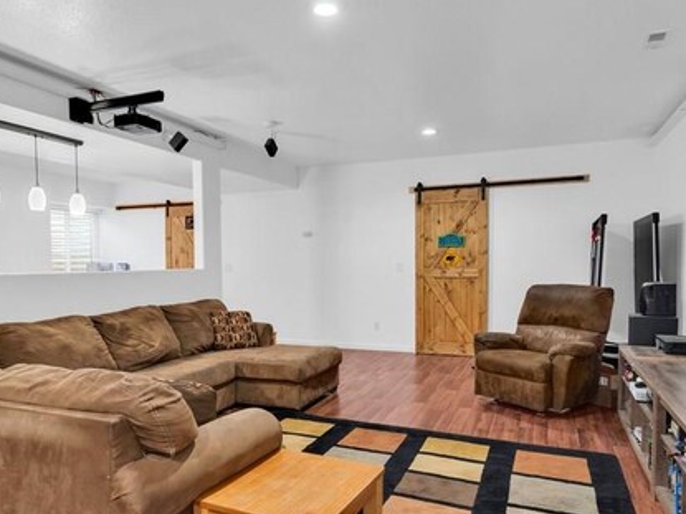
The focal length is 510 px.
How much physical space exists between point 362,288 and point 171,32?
15.9 ft

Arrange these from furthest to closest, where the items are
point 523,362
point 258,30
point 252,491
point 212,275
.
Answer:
point 212,275
point 523,362
point 258,30
point 252,491

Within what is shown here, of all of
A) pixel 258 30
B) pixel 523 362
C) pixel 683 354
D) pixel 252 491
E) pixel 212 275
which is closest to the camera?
pixel 252 491

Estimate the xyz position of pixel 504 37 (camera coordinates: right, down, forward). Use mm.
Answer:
(962, -1317, 3056)

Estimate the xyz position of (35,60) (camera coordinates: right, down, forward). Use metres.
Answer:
(-2.06, -1.31, 3.26)

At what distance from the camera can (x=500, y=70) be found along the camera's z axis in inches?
143

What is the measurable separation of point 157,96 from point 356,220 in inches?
164

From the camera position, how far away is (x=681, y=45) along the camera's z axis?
10.5 feet

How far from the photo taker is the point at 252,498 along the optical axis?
1676mm

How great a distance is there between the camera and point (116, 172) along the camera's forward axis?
659 centimetres

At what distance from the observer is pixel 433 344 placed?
22.5ft

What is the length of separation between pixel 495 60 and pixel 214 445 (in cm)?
298

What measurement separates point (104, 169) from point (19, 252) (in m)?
1.61

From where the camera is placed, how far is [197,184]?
5.29 metres

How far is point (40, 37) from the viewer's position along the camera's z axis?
289 centimetres

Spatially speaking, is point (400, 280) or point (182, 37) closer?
point (182, 37)

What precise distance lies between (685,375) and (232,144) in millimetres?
4667

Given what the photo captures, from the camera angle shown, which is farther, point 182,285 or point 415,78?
point 182,285

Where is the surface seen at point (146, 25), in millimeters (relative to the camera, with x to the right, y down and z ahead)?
(-1114, -1309, 2788)

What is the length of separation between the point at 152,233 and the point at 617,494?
7430 mm

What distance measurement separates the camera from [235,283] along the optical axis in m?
8.02

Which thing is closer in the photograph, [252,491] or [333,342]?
[252,491]

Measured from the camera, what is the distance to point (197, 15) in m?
2.69
